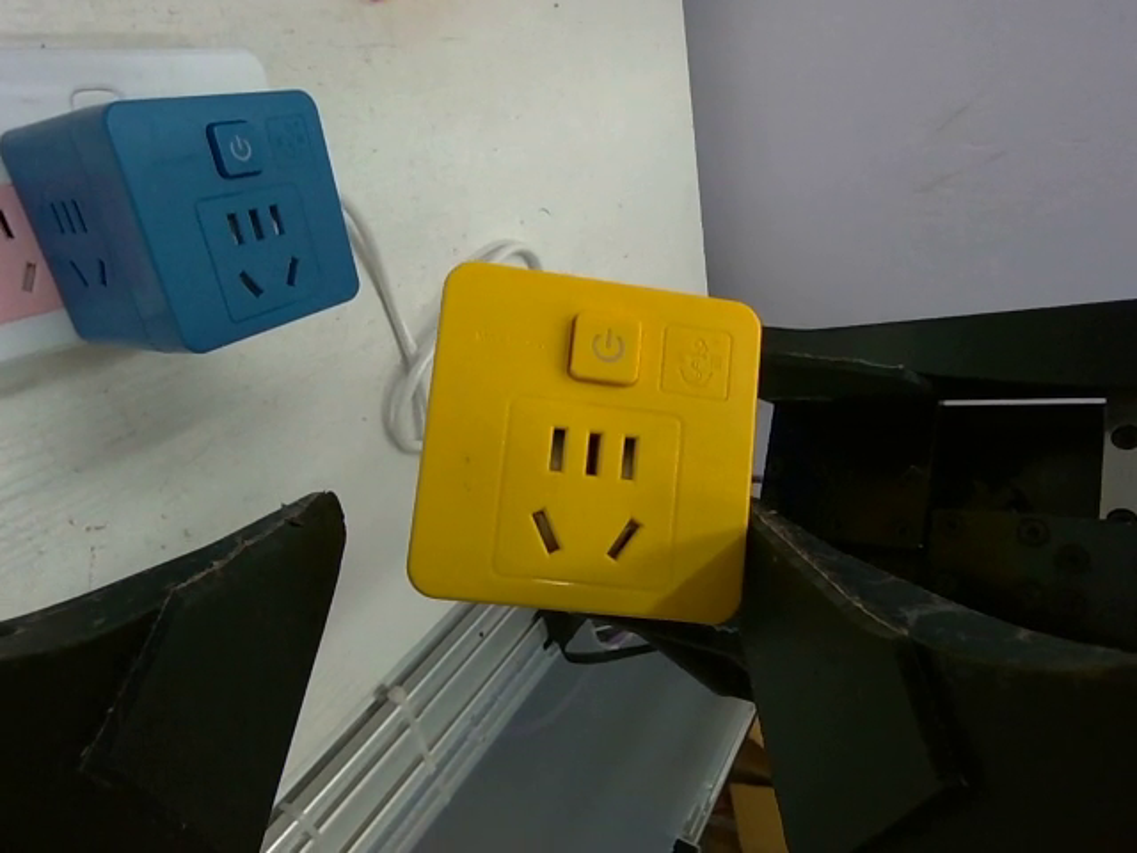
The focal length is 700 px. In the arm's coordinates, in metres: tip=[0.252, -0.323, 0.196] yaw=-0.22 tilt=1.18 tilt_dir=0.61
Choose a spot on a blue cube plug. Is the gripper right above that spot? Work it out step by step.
Blue cube plug: at (187, 221)
Where the gripper would land: (110, 444)
Gap right in the picture: about -0.021 m (measured in the arm's xy plane; from this camera angle, the point appears right of the landing spot)
Gap up in the picture: about 0.065 m
Picture right, in the arm's axes = (cos(yaw), sin(yaw)) = (cos(-0.22), sin(-0.22)) = (0.976, -0.218)
Picture up, in the arm's axes = (-sin(yaw), cos(yaw)) = (0.218, 0.976)
Move = gap right * picture right + gap up * picture up = -0.021 * (0.976, -0.218) + 0.065 * (0.218, 0.976) = (-0.006, 0.068) m
New position = tip + move = (0.252, -0.323) + (-0.006, 0.068) = (0.246, -0.255) m
Distance to move = sqrt((-0.006)^2 + 0.068^2) = 0.068 m
Lined up (within 0.02 m)? 0.068 >= 0.02, so no
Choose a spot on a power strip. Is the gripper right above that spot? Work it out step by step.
Power strip: at (45, 84)
Where the gripper would land: (110, 444)
Gap right in the picture: about -0.025 m
Gap up in the picture: about 0.105 m
Picture right, in the arm's axes = (cos(yaw), sin(yaw)) = (cos(-0.22), sin(-0.22)) = (0.976, -0.218)
Picture up, in the arm's axes = (-sin(yaw), cos(yaw)) = (0.218, 0.976)
Move = gap right * picture right + gap up * picture up = -0.025 * (0.976, -0.218) + 0.105 * (0.218, 0.976) = (-0.002, 0.108) m
New position = tip + move = (0.252, -0.323) + (-0.002, 0.108) = (0.250, -0.215) m
Distance to move = sqrt((-0.002)^2 + 0.108^2) = 0.108 m
Lined up (within 0.02 m)? 0.108 >= 0.02, so no
